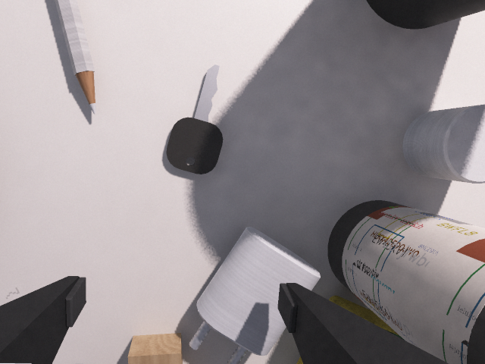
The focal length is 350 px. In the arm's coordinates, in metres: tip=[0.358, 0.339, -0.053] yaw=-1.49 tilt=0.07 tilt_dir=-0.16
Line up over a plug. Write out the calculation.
Plug: at (251, 294)
Spot straight below the gripper: (183, 260)
Offset right in the picture: about 0.027 m
Offset up in the picture: about -0.004 m
Picture right, in the arm's axes = (cos(yaw), sin(yaw)) = (cos(-1.49), sin(-1.49)) = (0.081, -0.997)
Picture up, in the arm's axes = (-sin(yaw), cos(yaw)) = (0.997, 0.081)
Move = offset right * picture right + offset up * picture up = 0.027 * (0.081, -0.997) + (-0.004) * (0.997, 0.081) = (-0.002, -0.027) m
Target = tip + move = (0.358, 0.339) + (-0.002, -0.027) = (0.356, 0.312) m
Distance to move = sqrt((-0.002)^2 + (-0.027)^2) = 0.027 m
Lined up already (within 0.02 m)? 0.027 >= 0.02, so no
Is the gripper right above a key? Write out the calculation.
Key: at (197, 133)
Spot straight below the gripper: (183, 260)
Offset right in the picture: about 0.004 m
Offset up in the picture: about 0.057 m
Picture right, in the arm's axes = (cos(yaw), sin(yaw)) = (cos(-1.49), sin(-1.49)) = (0.081, -0.997)
Picture up, in the arm's axes = (-sin(yaw), cos(yaw)) = (0.997, 0.081)
Move = offset right * picture right + offset up * picture up = 0.004 * (0.081, -0.997) + 0.057 * (0.997, 0.081) = (0.057, 0.001) m
Target = tip + move = (0.358, 0.339) + (0.057, 0.001) = (0.415, 0.340) m
Distance to move = sqrt(0.057^2 + 0.001^2) = 0.057 m
Lined up (within 0.02 m)? 0.057 >= 0.02, so no
